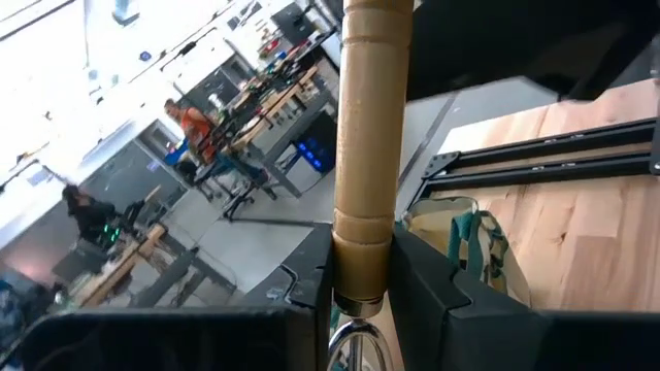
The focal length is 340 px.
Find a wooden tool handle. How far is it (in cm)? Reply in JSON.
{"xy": [376, 29], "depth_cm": 7.4}
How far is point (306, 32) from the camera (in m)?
4.054
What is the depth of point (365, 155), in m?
0.080
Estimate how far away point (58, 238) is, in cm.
325.8
